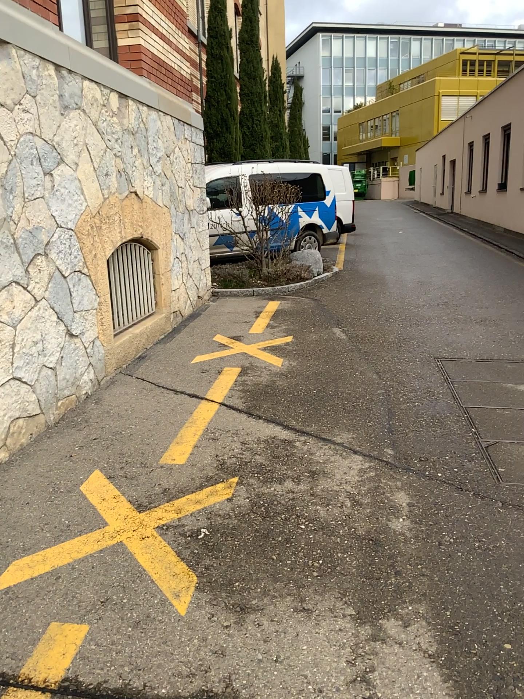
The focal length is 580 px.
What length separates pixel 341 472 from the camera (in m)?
3.10

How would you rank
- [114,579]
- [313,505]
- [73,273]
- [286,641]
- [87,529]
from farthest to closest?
[73,273] → [313,505] → [87,529] → [114,579] → [286,641]

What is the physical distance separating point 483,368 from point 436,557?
2.68 m

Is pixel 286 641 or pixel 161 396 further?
pixel 161 396

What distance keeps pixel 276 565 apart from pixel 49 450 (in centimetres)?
169

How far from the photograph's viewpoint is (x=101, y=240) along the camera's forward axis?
14.6ft

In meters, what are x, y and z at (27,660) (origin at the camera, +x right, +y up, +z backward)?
(-0.77, -1.05, -1.92)

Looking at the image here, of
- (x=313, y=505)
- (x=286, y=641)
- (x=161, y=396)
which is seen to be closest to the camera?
(x=286, y=641)

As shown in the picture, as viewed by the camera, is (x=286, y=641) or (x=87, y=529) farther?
(x=87, y=529)

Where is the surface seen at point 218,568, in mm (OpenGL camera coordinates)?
(-171, -911, -2342)

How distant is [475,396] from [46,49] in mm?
3664

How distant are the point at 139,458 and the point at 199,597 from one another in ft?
4.01

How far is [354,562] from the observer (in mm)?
2357

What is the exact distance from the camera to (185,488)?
9.71ft

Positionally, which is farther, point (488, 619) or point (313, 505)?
point (313, 505)

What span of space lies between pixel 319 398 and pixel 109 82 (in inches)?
111

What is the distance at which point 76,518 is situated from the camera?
2.67 m

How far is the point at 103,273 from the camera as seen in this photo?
14.7 feet

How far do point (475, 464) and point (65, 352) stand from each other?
8.65 feet

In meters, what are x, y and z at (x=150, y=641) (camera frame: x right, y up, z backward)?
(-0.38, -1.02, -1.98)

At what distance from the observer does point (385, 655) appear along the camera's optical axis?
6.24ft

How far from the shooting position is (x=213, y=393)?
428 cm

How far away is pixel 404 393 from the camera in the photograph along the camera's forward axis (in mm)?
4250
